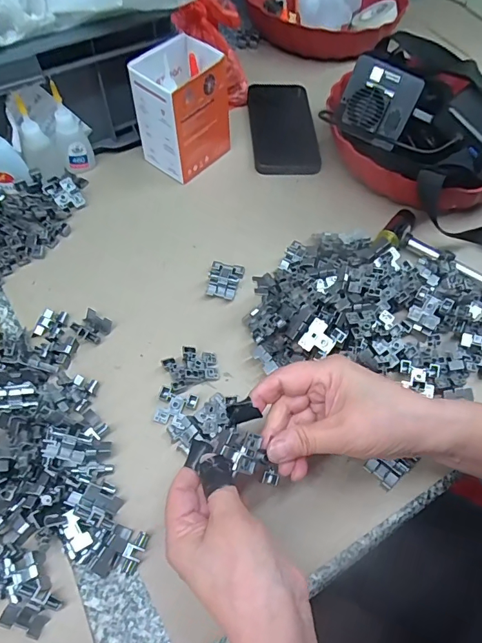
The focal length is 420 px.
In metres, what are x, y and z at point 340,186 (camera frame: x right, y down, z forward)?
(0.122, -0.157, 0.536)

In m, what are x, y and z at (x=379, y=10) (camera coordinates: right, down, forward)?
(0.217, -0.468, 0.721)

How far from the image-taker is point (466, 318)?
0.392 meters

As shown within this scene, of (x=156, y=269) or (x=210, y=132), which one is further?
(x=210, y=132)

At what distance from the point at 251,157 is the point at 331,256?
7.47 inches

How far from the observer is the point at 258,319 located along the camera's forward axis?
0.392 m

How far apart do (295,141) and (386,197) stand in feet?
0.465

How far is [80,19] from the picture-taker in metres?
0.448

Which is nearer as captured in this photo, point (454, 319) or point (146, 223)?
point (454, 319)

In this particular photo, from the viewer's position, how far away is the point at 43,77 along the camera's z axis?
45.0 cm

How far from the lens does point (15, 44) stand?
431 millimetres

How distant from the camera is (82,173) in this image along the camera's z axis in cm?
52.8

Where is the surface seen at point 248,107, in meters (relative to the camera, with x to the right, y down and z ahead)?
(0.013, -0.278, 0.617)

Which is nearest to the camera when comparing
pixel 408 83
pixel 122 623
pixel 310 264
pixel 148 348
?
pixel 122 623

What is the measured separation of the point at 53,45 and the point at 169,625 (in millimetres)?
507

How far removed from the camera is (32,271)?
1.447ft

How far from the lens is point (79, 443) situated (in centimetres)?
31.8

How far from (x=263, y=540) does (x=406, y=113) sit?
1.545 ft

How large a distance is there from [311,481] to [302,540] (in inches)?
1.79

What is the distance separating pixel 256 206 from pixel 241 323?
0.169 metres

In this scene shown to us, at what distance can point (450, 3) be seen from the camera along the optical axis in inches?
32.86

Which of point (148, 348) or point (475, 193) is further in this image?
point (475, 193)

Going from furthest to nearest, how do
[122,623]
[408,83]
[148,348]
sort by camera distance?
[408,83], [148,348], [122,623]
